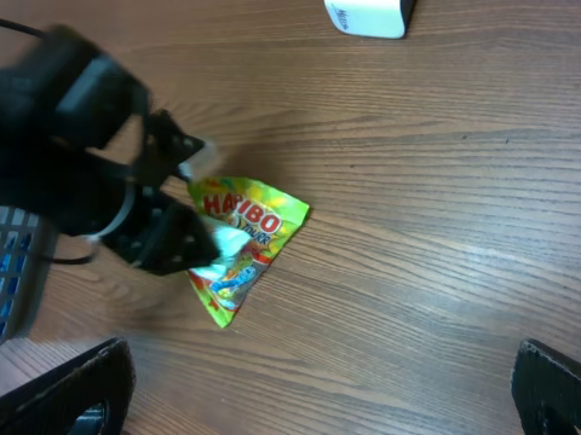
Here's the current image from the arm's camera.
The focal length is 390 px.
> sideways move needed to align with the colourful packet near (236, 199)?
Estimate: 101 millimeters to the left.
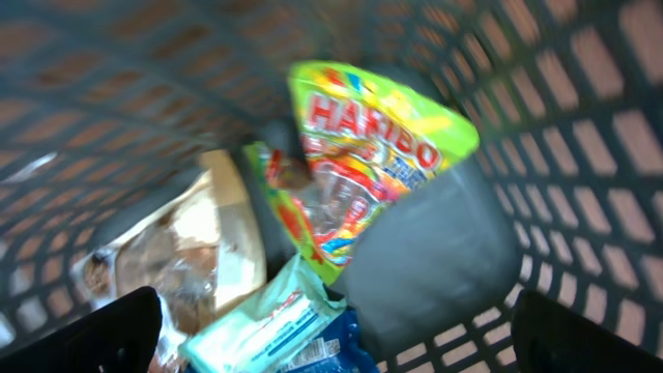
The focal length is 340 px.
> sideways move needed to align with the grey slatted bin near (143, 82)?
Estimate: 91 millimeters to the left.
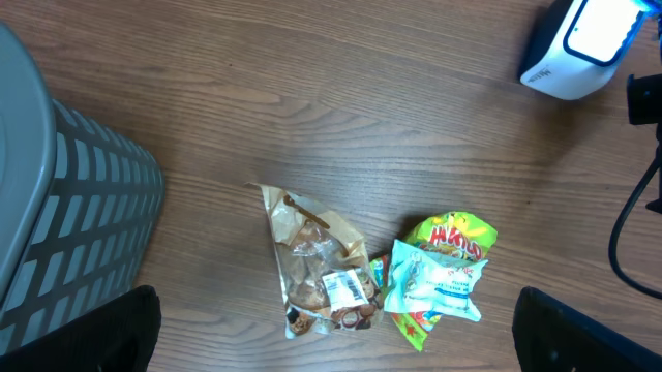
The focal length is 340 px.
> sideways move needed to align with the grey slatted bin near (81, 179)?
Estimate: 158 millimeters to the left.
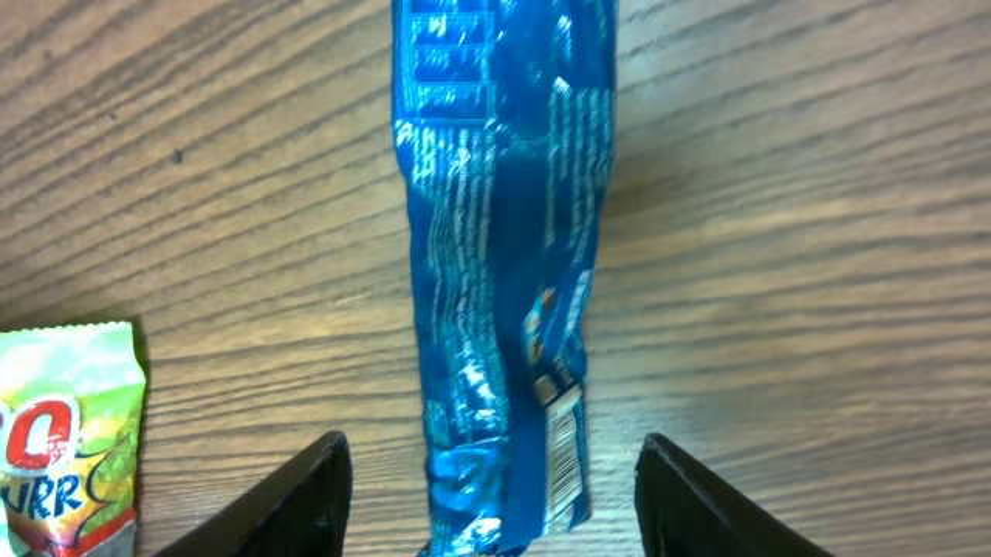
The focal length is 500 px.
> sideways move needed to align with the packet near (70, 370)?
Estimate: 148 millimeters to the left.
